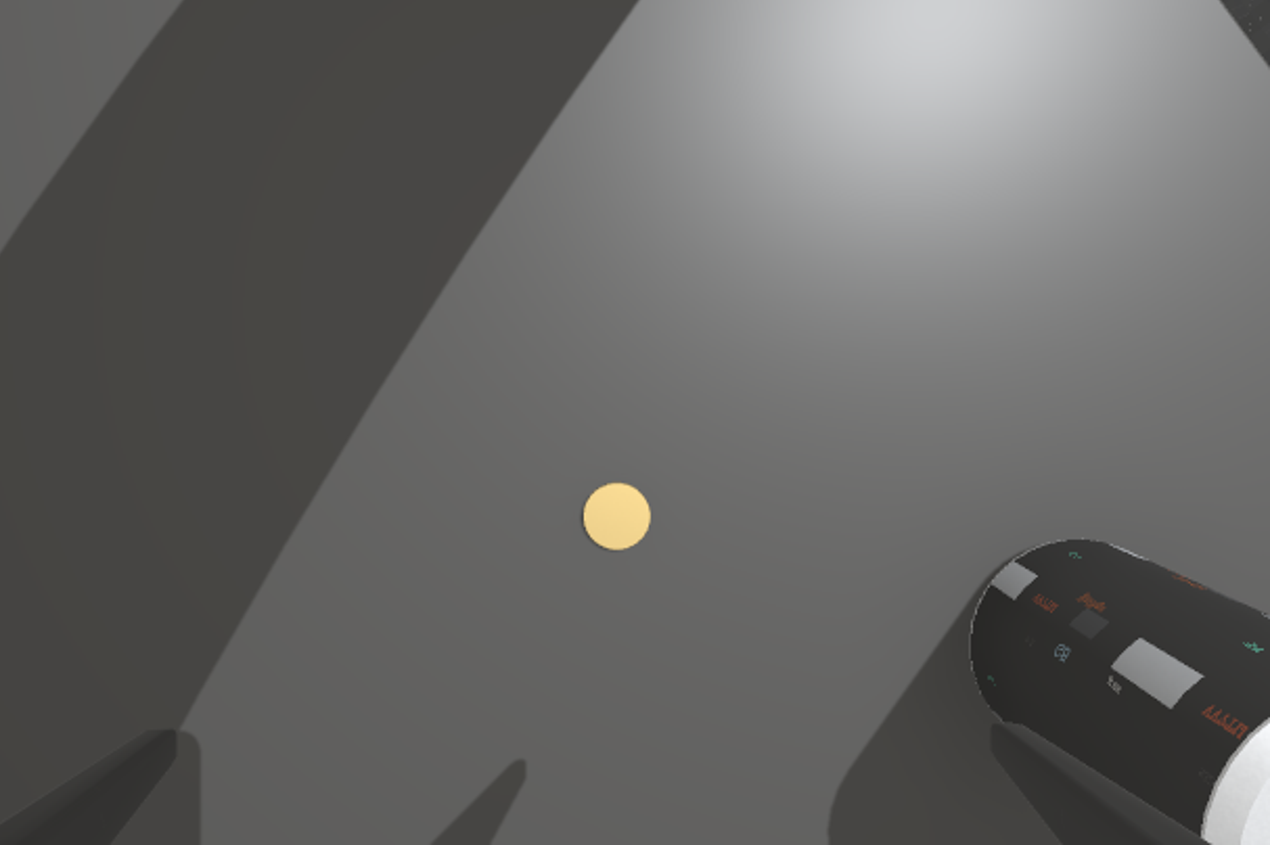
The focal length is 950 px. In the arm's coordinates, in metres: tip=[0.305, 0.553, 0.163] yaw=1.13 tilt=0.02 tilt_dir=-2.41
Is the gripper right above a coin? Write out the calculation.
Coin: at (616, 515)
Where the gripper would land: (595, 488)
Offset right in the picture ≈ 0.006 m
Offset up in the picture ≈ -0.008 m
Picture right, in the arm's axes = (cos(yaw), sin(yaw)) = (cos(1.13), sin(1.13)) = (0.427, 0.904)
Picture up, in the arm's axes = (-sin(yaw), cos(yaw)) = (-0.904, 0.427)
Move = offset right * picture right + offset up * picture up = 0.006 * (0.427, 0.904) + (-0.008) * (-0.904, 0.427) = (0.010, 0.002) m
Target = tip + move = (0.305, 0.553) + (0.010, 0.002) = (0.315, 0.555) m
Length of the move = sqrt(0.010^2 + 0.002^2) = 0.010 m
Lined up (within 0.02 m)? 0.010 < 0.02, so yes
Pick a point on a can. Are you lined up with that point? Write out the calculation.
Can: at (1135, 680)
Where the gripper would land: (595, 488)
Offset right in the picture ≈ 0.123 m
Offset up in the picture ≈ -0.028 m
Picture right, in the arm's axes = (cos(yaw), sin(yaw)) = (cos(1.13), sin(1.13)) = (0.427, 0.904)
Picture up, in the arm's axes = (-sin(yaw), cos(yaw)) = (-0.904, 0.427)
Move = offset right * picture right + offset up * picture up = 0.123 * (0.427, 0.904) + (-0.028) * (-0.904, 0.427) = (0.078, 0.099) m
Target = tip + move = (0.305, 0.553) + (0.078, 0.099) = (0.383, 0.652) m
Length of the move = sqrt(0.078^2 + 0.099^2) = 0.126 m
Lined up (within 0.02 m)? 0.126 >= 0.02, so no
